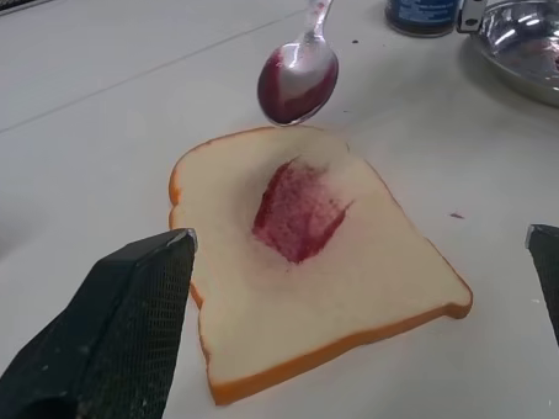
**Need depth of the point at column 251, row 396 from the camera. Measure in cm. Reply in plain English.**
Looks like 17.8 cm.

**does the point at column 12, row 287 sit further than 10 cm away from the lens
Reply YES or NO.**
YES

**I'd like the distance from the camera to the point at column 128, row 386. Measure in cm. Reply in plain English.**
Roughly 7.0 cm.

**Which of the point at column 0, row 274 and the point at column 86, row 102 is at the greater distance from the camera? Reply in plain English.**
That's the point at column 86, row 102.

